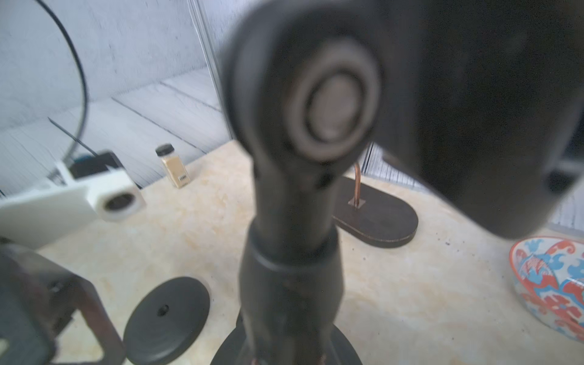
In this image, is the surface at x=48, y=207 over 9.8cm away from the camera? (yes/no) Yes.
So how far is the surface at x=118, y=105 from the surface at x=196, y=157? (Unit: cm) 24.6
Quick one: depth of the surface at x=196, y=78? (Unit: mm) 655
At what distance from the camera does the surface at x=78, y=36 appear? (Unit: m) 0.439
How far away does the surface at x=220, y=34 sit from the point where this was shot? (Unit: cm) 60.9
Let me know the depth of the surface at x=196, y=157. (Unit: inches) 28.4
